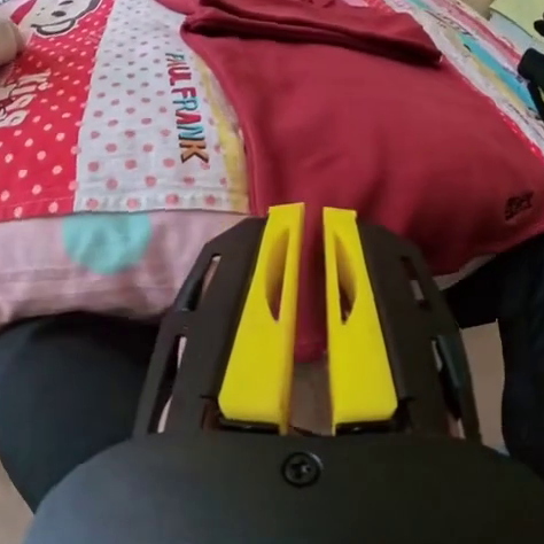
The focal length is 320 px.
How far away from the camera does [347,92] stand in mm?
361

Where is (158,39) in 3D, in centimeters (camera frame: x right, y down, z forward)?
(-16.4, -30.1, 35.2)

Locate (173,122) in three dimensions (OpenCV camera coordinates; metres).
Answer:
(-0.097, -0.137, 0.280)

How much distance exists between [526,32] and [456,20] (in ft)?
4.649

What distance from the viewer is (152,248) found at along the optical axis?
0.248 meters

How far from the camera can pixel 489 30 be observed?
38.45 inches

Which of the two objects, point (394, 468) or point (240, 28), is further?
point (240, 28)

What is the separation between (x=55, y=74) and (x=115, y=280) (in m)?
0.275

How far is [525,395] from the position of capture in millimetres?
391

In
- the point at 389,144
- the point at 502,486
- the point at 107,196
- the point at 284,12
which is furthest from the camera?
the point at 284,12

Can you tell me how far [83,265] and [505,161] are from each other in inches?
21.28

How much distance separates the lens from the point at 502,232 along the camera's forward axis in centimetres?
40.9

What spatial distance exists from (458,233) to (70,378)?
16.91 inches

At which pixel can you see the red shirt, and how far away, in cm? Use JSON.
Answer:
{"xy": [357, 114], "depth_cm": 33.6}

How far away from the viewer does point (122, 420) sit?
0.203m

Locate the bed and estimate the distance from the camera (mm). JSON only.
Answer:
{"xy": [105, 139], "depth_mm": 254}

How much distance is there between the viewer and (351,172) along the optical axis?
0.301 metres

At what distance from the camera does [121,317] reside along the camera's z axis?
272 millimetres
